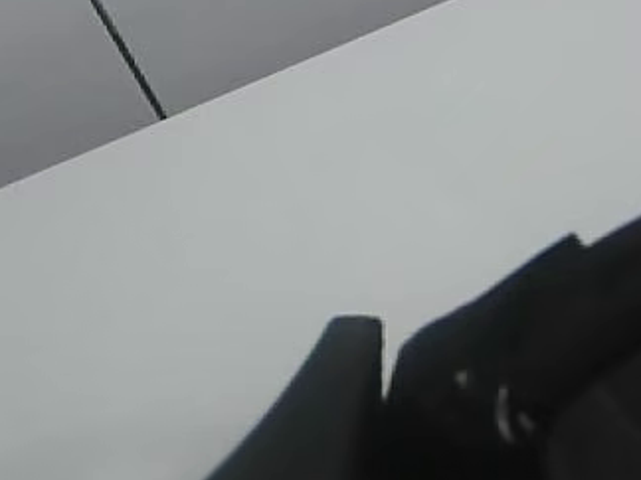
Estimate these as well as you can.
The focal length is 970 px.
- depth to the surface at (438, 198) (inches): 14.3
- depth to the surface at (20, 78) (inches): 19.6
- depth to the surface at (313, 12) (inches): 20.4
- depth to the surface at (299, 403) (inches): 3.7
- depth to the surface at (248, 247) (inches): 15.0
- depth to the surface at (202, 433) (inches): 13.1
